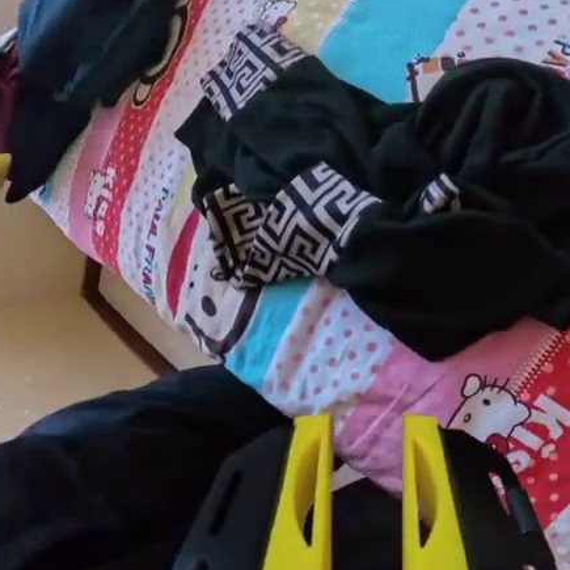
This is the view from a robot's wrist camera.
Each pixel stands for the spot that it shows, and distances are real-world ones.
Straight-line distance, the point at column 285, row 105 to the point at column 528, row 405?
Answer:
33.0 centimetres or so.
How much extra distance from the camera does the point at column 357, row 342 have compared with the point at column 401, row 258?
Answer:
by 6.9 centimetres
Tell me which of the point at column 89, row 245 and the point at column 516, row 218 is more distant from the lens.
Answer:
Looks like the point at column 89, row 245.
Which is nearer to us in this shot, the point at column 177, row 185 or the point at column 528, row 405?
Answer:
The point at column 528, row 405 is nearer.
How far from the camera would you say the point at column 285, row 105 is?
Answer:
The camera is 34.2 centimetres from the point at column 285, row 105.
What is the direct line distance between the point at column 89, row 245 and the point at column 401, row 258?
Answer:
roughly 50.8 centimetres
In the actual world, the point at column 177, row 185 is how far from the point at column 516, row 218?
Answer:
Looks like 35.4 centimetres.
